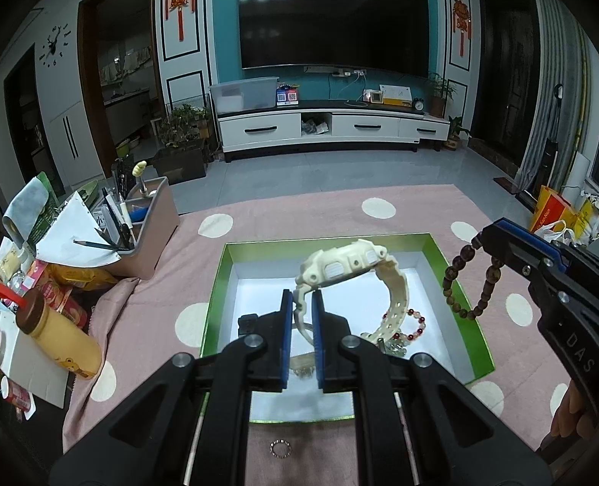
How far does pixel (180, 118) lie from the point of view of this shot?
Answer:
approx. 1.42m
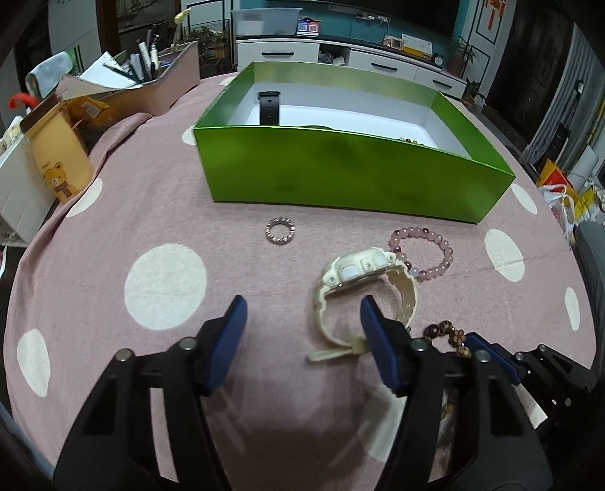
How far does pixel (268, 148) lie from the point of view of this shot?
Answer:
approx. 0.15m
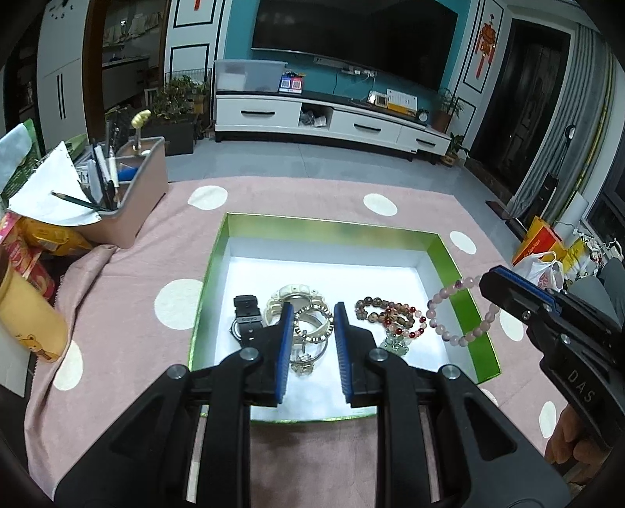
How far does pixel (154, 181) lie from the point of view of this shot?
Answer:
approx. 0.32m
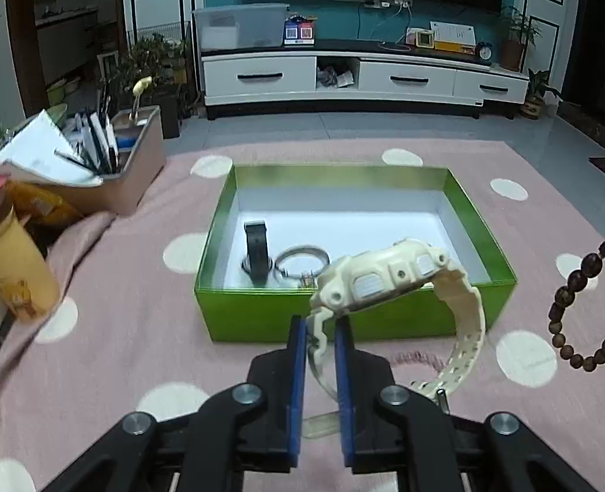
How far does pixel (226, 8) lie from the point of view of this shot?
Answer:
approx. 1.48m
